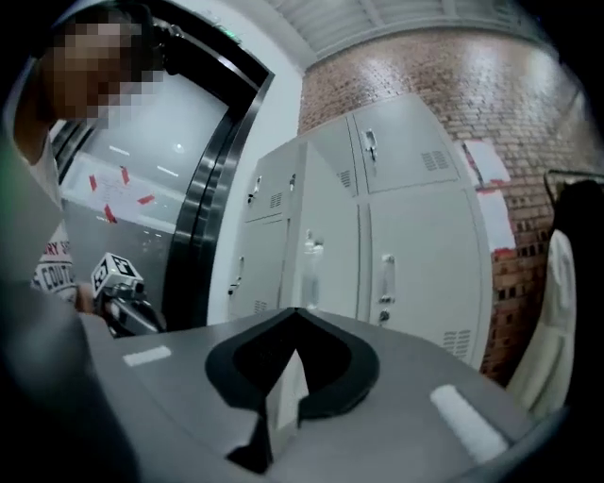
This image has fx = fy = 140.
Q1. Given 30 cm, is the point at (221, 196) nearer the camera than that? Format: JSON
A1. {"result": false}

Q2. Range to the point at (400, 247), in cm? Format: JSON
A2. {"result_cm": 29.6}

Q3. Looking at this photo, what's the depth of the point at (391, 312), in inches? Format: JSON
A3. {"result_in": 10.6}

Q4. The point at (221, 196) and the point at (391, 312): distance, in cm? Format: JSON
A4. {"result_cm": 80.4}

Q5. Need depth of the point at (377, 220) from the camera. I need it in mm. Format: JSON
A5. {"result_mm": 342}

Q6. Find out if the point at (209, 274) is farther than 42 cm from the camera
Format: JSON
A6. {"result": true}

